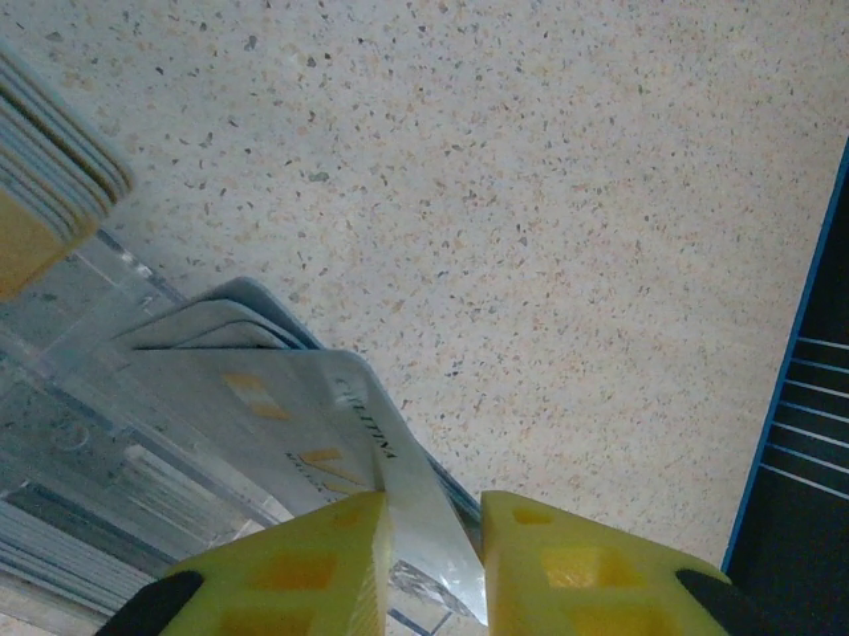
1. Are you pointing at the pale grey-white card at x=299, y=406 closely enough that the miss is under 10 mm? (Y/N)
N.
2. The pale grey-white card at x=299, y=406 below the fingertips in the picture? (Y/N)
N.
